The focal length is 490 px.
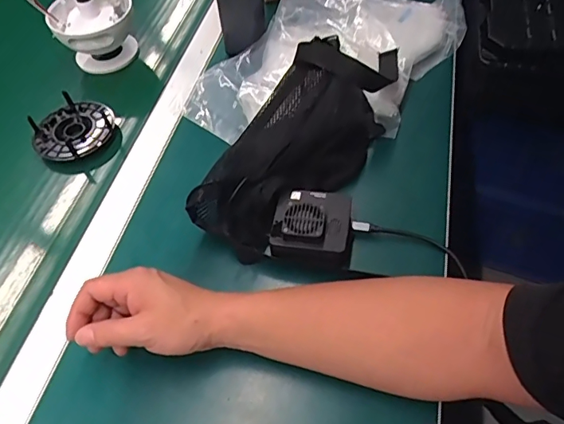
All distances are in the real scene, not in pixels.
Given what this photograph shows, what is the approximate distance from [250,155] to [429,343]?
0.801 ft

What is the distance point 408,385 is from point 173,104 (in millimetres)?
440

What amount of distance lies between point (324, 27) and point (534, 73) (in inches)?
11.71

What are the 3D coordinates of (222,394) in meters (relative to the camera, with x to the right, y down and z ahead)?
(-0.051, 0.159, 0.421)

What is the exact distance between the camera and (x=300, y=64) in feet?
1.69

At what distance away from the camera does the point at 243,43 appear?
0.64m

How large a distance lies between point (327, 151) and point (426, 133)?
0.11m

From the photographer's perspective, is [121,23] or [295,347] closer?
[295,347]

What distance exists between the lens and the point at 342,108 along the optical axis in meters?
0.52

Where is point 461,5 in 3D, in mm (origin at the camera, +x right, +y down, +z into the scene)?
(201, -232, 544)

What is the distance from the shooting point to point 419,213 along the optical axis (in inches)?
20.66

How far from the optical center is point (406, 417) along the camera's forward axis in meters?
0.41

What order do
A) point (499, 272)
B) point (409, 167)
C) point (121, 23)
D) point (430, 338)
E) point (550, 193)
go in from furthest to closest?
point (499, 272), point (550, 193), point (121, 23), point (409, 167), point (430, 338)

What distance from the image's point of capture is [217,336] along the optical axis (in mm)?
404

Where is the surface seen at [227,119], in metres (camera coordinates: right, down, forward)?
(-0.067, -0.115, 0.601)

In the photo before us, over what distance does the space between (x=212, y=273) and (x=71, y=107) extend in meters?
0.30

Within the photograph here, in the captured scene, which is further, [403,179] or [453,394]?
[403,179]

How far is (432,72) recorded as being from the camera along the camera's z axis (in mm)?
573

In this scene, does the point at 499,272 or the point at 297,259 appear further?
the point at 499,272

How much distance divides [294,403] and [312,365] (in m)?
0.04

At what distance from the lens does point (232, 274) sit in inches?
19.94

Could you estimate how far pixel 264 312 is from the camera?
0.39 metres

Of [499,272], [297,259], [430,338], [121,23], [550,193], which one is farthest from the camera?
[499,272]
